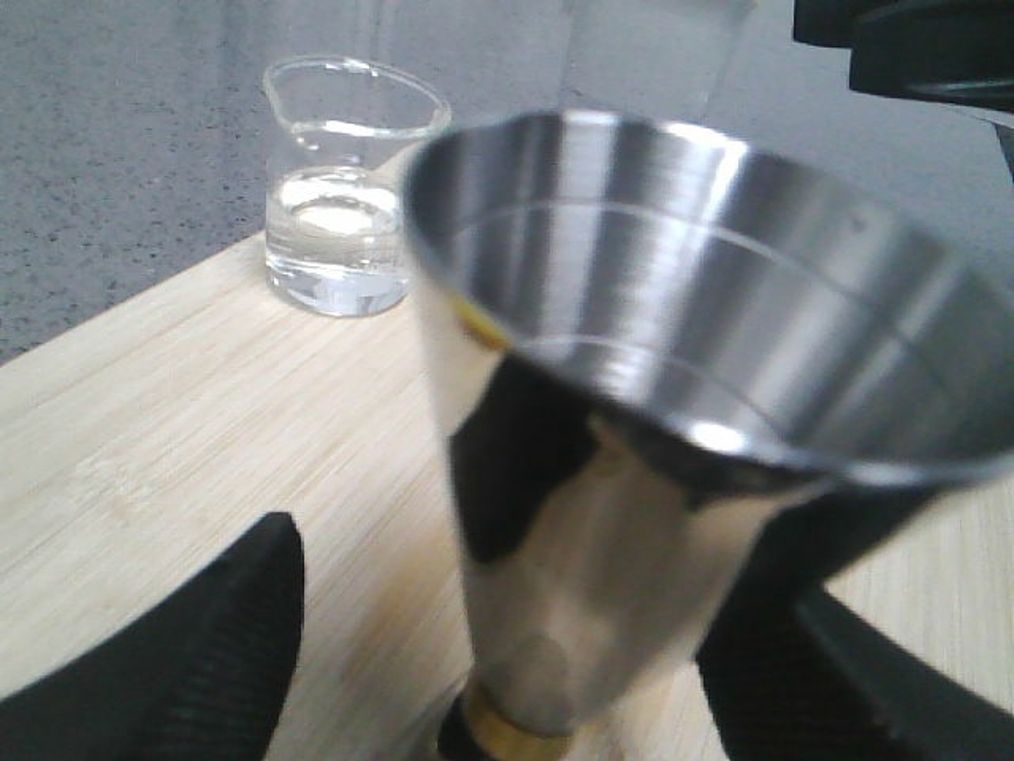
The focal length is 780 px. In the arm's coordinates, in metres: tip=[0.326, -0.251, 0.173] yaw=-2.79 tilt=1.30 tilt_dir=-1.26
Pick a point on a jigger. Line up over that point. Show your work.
Jigger: pixel (688, 340)
Going straight down, the gripper lands at: (453, 730)
Gap right in the image ≈ 0.017 m
Gap up in the image ≈ 0.012 m
Image right, in the arm's axes = (cos(yaw), sin(yaw)) = (cos(-2.79), sin(-2.79)) = (-0.939, -0.344)
Image up, in the arm's axes = (-sin(yaw), cos(yaw)) = (0.344, -0.939)
Move = gap right × image right + gap up × image up = 0.017 × (-0.939, -0.344) + 0.012 × (0.344, -0.939) = (-0.012, -0.017) m
Target = tip + move = (0.326, -0.251) + (-0.012, -0.017) = (0.314, -0.268) m
Length of the move = √((-0.012)² + (-0.017)²) = 0.021 m
Lined up before moving (within 0.02 m)? 0.021 ≥ 0.02, so no
